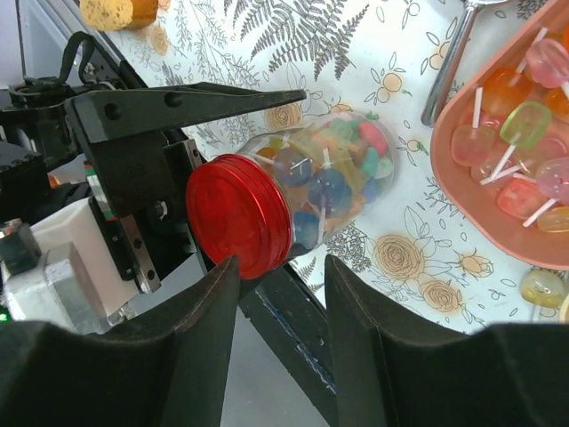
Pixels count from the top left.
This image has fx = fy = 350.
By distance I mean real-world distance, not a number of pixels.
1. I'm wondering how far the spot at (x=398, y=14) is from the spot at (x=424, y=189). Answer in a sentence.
The actual distance between the spot at (x=424, y=189) and the spot at (x=398, y=14) is close to 0.110 metres.
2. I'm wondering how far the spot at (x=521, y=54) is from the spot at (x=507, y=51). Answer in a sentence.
The actual distance between the spot at (x=507, y=51) and the spot at (x=521, y=54) is close to 0.026 metres.
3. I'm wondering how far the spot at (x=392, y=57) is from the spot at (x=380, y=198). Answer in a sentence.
The actual distance between the spot at (x=380, y=198) and the spot at (x=392, y=57) is close to 0.097 metres.
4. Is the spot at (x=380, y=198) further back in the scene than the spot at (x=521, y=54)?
yep
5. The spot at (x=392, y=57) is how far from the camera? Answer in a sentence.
In this image, the depth of the spot at (x=392, y=57) is roughly 0.219 metres.
